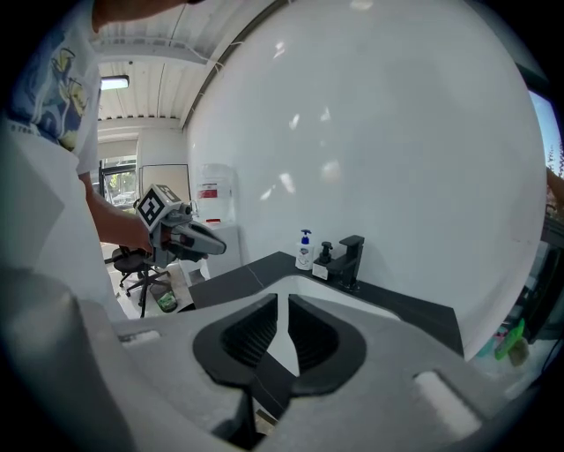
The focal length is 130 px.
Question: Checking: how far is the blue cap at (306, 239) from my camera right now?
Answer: Approx. 52.5cm.

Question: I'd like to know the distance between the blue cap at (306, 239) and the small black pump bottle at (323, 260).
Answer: Approx. 10.8cm.

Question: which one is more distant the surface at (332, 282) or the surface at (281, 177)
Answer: The surface at (281, 177).

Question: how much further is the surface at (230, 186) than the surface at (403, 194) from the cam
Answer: Approx. 62.6cm.

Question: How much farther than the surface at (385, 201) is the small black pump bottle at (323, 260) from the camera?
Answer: Approx. 11.4cm.

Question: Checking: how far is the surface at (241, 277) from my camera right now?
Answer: Approx. 49.5cm.

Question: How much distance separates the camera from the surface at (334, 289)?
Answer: Approx. 42.1cm.

